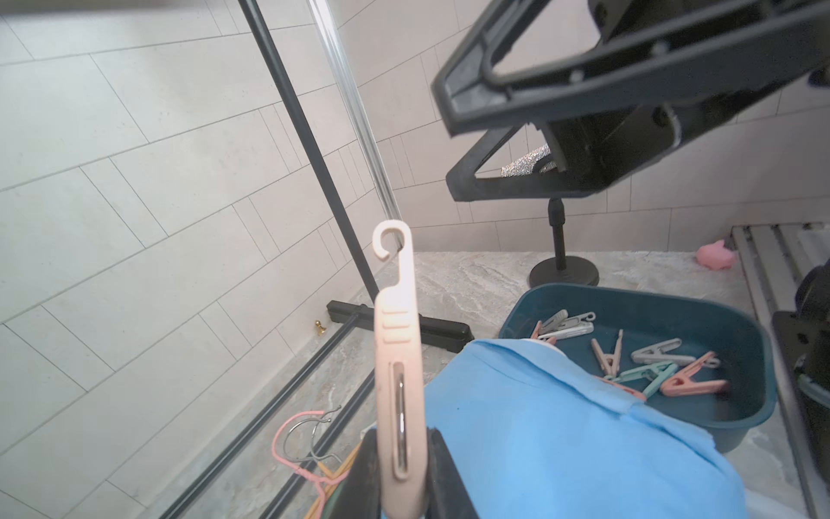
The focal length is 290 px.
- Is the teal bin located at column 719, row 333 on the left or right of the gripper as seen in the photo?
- right
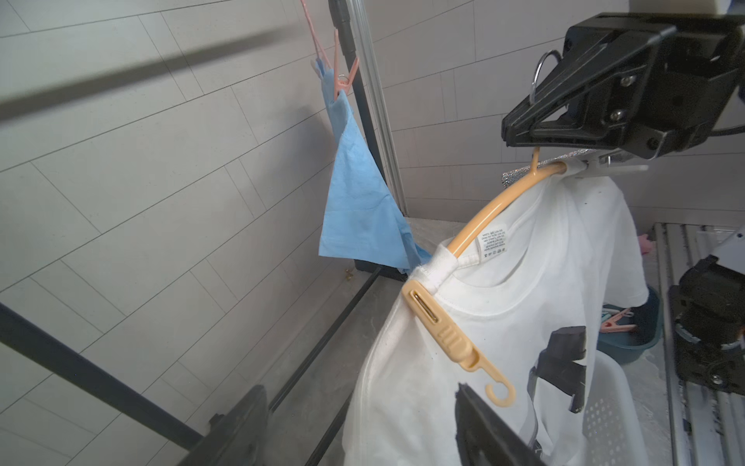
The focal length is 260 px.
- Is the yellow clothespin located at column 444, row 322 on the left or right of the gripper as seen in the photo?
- right
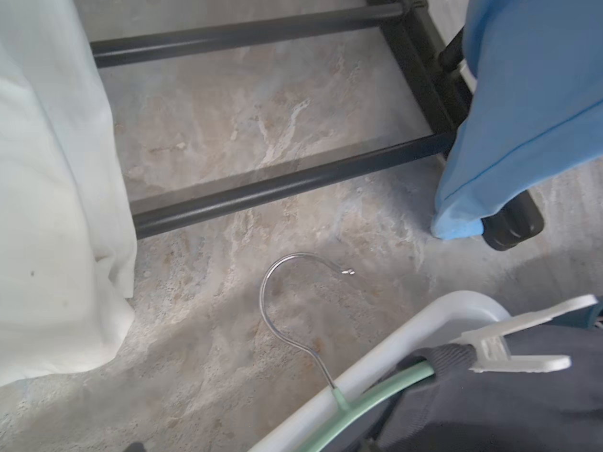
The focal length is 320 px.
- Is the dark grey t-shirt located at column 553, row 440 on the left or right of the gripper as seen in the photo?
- right
